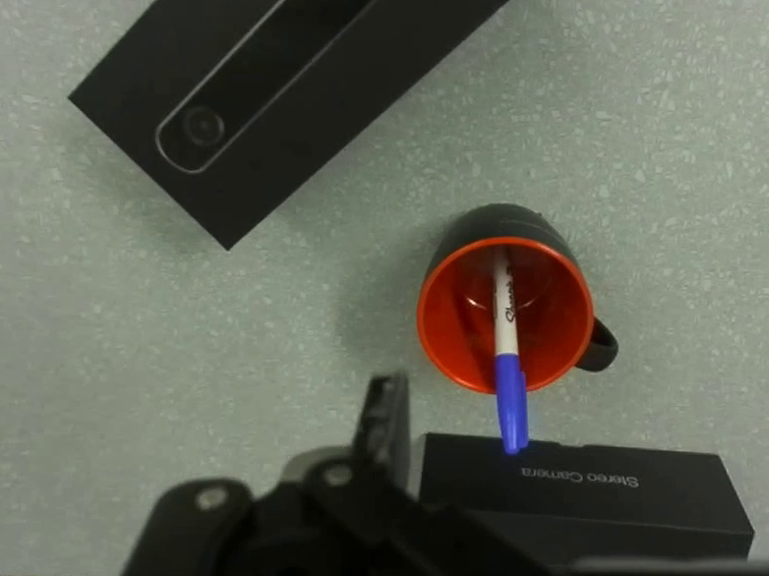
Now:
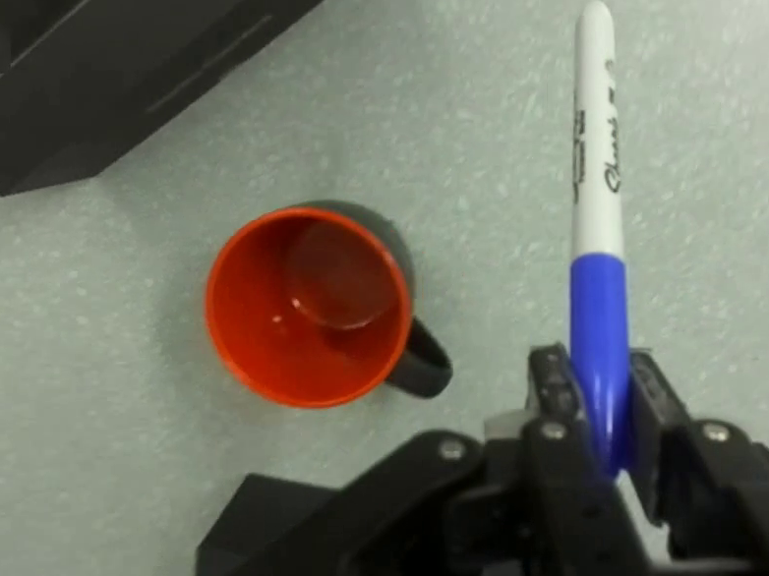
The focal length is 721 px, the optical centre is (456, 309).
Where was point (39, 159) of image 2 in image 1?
[260, 218]
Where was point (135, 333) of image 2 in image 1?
[317, 331]
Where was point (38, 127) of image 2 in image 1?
[258, 192]
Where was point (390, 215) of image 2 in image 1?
[538, 209]
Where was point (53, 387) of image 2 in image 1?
[250, 381]
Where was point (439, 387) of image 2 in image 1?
[607, 362]
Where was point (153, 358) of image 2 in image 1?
[335, 349]
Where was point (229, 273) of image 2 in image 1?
[430, 294]
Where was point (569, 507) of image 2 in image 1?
on the gripper
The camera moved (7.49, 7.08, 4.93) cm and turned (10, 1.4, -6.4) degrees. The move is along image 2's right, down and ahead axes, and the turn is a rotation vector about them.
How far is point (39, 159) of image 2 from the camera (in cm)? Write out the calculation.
In image 1: (260, 218)
Lens distortion: small
With the camera's turn undone = (260, 218) rotated by (-10, -1.4, 6.4) degrees = (247, 322)
Disparity in x = 247 - 39 = 208 px
Pixels from centre = 247 - 456 = -209 px
Depth = (focal length * move right - pixels from centre * move ahead) / disparity = (721 * 7.49 - (-209) * 4.93) / 208 = (5400.29 - (-1030.37)) / 208 = 6430.66 / 208 = 30.9 cm
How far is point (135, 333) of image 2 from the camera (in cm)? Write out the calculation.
In image 1: (317, 331)
Lens distortion: small
With the camera's turn undone = (317, 331) rotated by (-10, -1.4, 6.4) degrees = (287, 442)
Disparity in x = 287 - 135 = 152 px
Pixels from centre = 287 - 456 = -169 px
Depth = (focal length * move right - pixels from centre * move ahead) / disparity = (721 * 7.49 - (-169) * 4.93) / 152 = (5400.29 - (-833.17)) / 152 = 6233.46 / 152 = 41.0 cm
